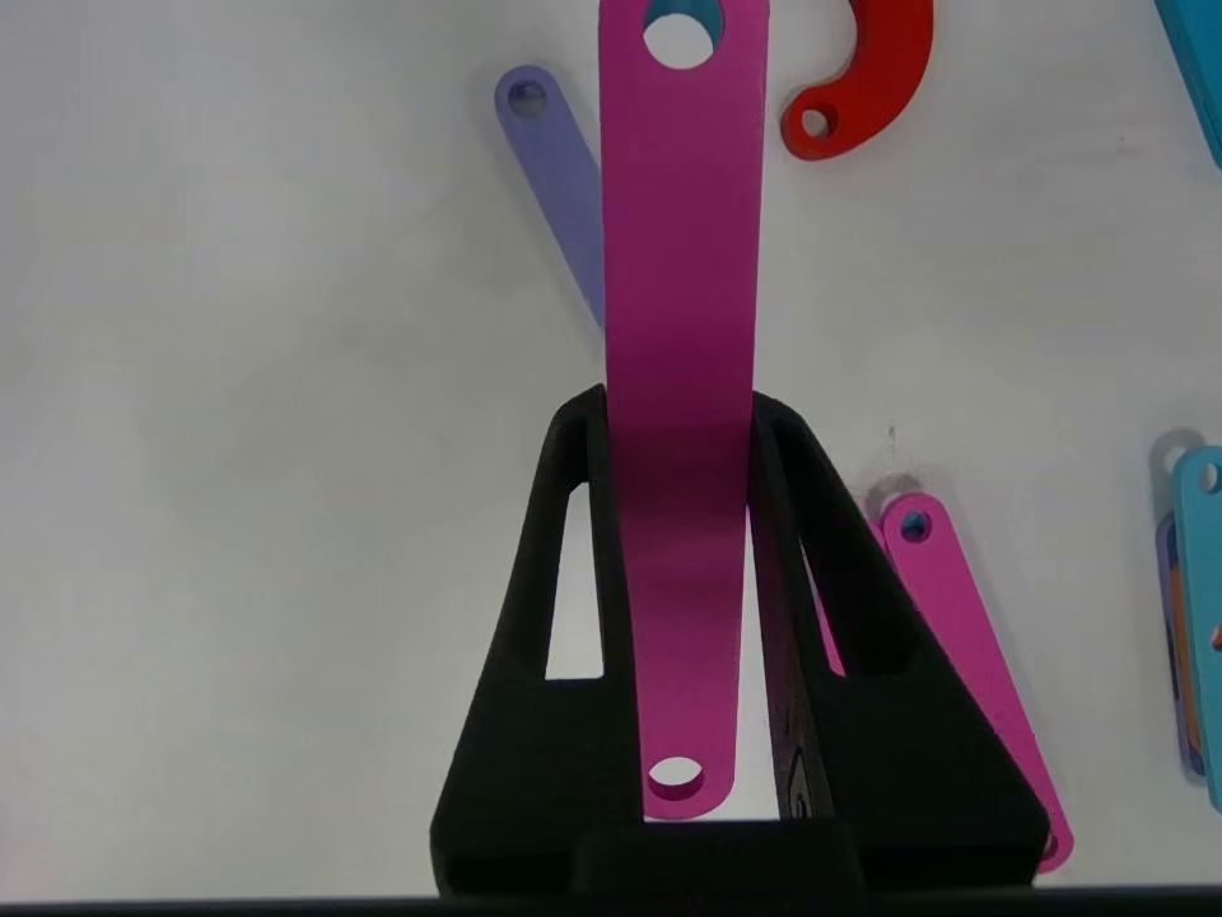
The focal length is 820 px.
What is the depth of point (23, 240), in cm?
21.0
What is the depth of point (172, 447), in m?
0.219
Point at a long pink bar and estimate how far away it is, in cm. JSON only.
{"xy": [681, 116], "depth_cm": 10.3}
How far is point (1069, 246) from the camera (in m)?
0.236
